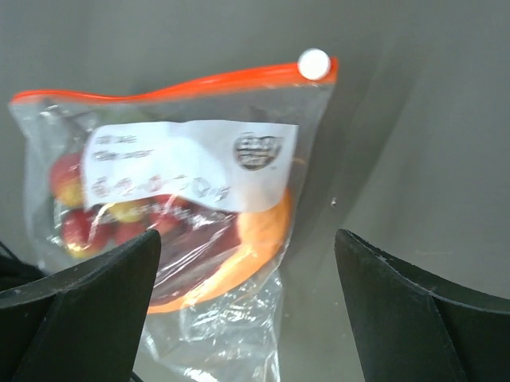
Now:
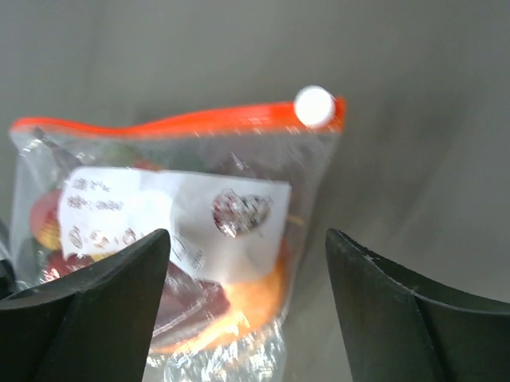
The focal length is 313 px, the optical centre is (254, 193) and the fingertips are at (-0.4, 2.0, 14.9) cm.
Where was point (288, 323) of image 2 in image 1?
[284, 264]
